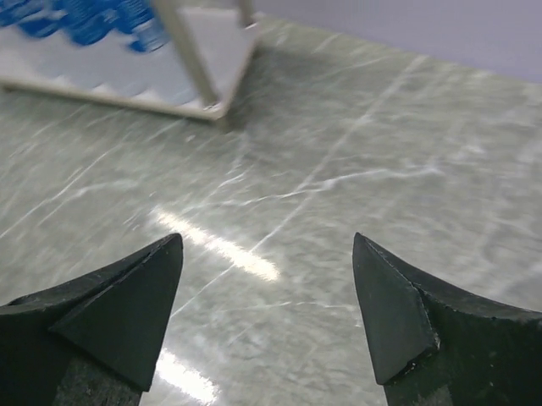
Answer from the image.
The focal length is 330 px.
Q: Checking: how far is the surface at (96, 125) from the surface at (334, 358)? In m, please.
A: Looks like 0.523 meters.
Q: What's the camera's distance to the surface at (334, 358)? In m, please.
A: Approximately 0.377 meters.
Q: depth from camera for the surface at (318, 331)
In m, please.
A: 0.390 meters.
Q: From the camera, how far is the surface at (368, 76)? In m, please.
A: Somewhere near 0.529 meters.
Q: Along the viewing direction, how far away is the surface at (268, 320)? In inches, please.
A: I'd estimate 15.9 inches.
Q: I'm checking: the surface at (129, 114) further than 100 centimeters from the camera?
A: no
